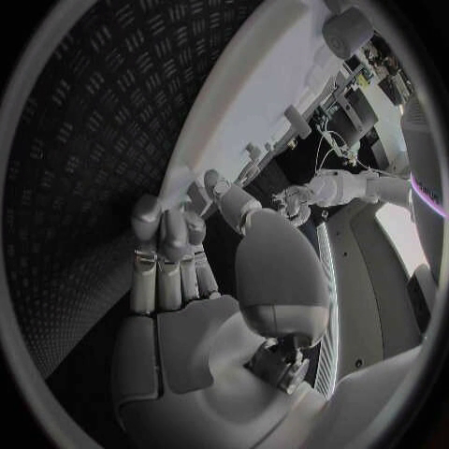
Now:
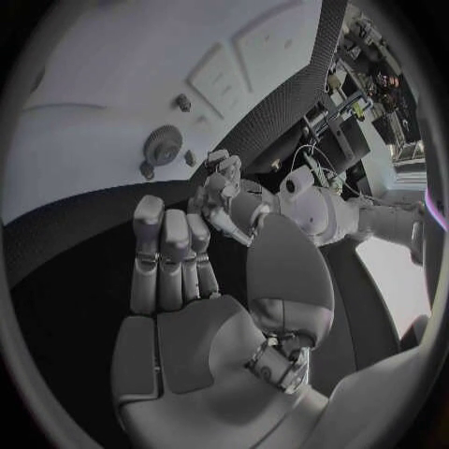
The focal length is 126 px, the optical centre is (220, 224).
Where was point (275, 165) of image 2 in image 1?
[291, 143]
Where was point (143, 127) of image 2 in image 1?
[246, 162]
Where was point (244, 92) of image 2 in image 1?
[289, 125]
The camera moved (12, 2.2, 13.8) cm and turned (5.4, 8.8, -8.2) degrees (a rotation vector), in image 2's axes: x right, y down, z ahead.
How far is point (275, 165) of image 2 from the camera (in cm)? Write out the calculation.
In image 1: (291, 143)
Lens distortion: too large to triangulate
Depth ≈ 155.9 cm
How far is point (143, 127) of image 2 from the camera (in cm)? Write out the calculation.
In image 1: (246, 162)
Lens distortion: too large to triangulate
Depth ≈ 11.8 cm
